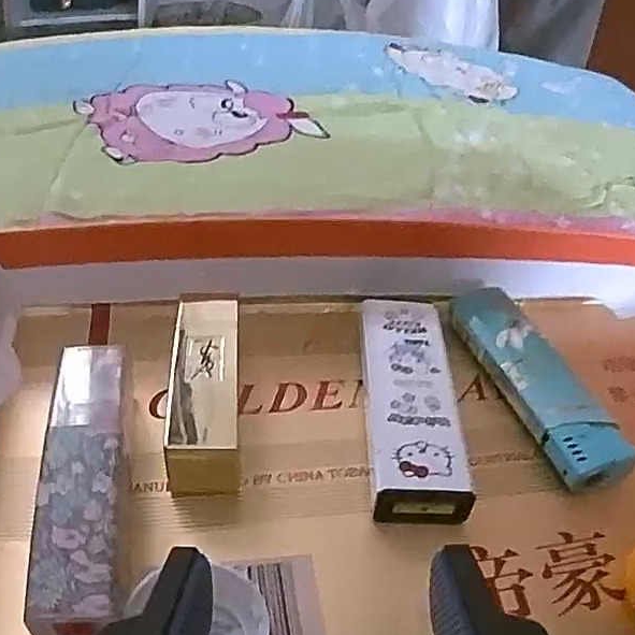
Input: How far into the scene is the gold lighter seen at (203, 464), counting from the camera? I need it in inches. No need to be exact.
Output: 6 inches
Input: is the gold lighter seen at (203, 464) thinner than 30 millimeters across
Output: Yep
